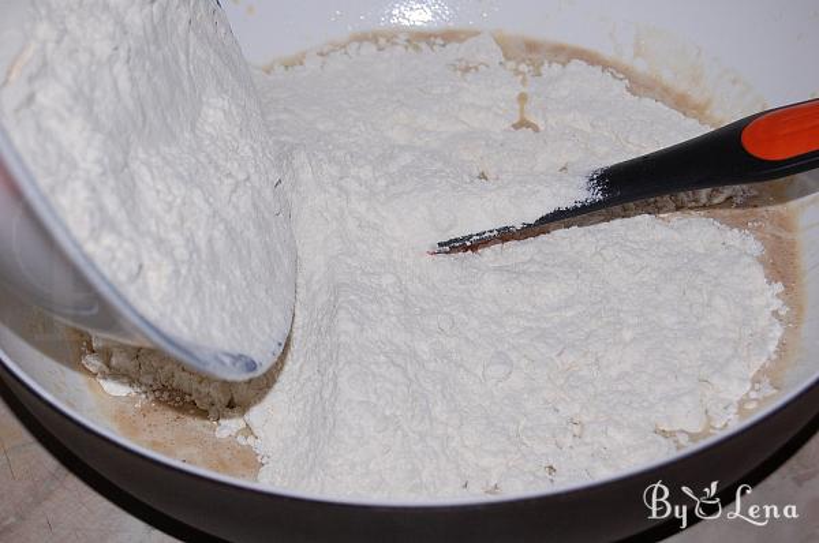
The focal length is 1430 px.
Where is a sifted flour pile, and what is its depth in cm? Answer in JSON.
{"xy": [485, 314], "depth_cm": 45.6}
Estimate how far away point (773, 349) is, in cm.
45.9
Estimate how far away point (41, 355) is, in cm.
46.0
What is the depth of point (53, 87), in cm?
37.5
